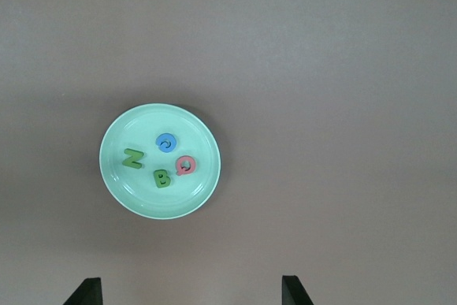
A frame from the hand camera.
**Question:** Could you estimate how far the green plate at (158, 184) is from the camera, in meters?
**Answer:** 0.527m

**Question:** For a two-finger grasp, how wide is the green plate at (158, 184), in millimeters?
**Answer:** 197mm

